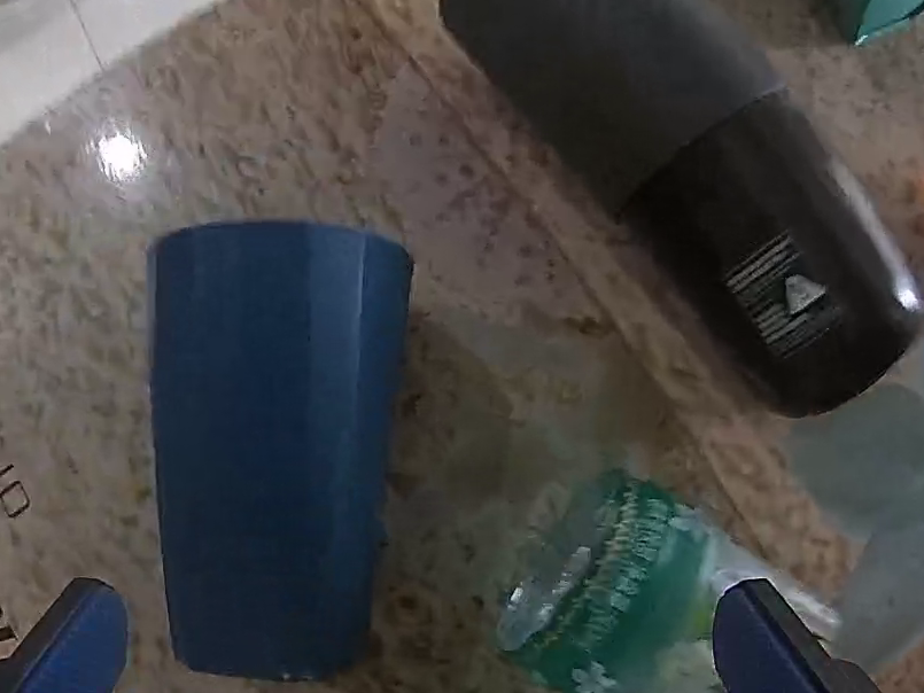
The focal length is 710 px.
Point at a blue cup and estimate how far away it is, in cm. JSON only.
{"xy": [276, 322], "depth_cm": 16.9}
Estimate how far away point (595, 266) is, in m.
0.243
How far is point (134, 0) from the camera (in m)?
1.130
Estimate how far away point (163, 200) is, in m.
0.249
